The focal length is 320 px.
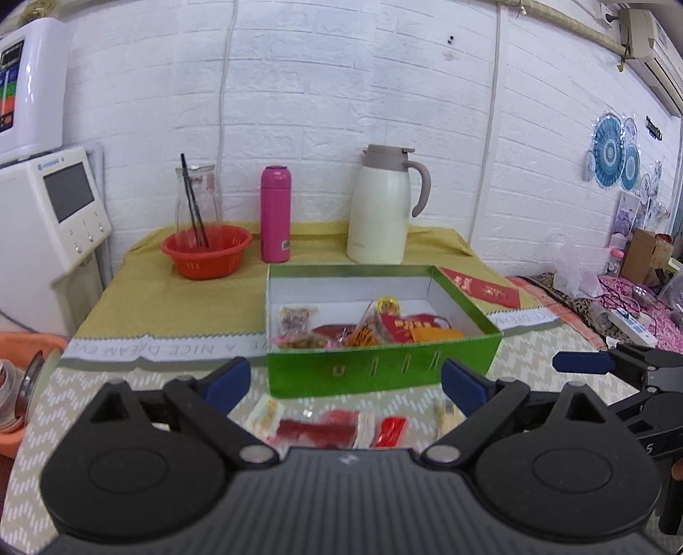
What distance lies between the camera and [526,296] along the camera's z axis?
24.25 inches

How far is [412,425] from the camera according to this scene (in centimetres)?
30.8

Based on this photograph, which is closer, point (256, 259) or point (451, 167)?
point (256, 259)

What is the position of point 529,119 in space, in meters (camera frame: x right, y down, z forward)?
(0.523, -0.483, 0.738)

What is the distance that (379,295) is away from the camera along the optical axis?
531 mm

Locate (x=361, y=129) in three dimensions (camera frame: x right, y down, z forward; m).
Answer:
(0.022, -0.345, 0.657)

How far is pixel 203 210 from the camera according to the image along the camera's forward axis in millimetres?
528

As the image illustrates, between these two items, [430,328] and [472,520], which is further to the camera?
[430,328]

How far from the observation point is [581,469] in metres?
0.044

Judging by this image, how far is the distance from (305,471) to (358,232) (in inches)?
25.07

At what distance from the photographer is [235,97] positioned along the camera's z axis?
55.0 centimetres

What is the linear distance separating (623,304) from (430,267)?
2.882ft

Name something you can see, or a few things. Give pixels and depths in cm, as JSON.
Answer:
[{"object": "flat red sachet", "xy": [316, 431], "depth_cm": 26.8}]

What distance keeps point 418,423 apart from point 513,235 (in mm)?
798

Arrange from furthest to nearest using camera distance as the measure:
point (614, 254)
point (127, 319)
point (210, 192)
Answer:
point (614, 254) > point (210, 192) > point (127, 319)

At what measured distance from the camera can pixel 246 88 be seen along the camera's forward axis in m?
0.547

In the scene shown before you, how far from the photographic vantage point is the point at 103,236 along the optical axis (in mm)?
522

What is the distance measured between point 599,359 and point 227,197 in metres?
0.700
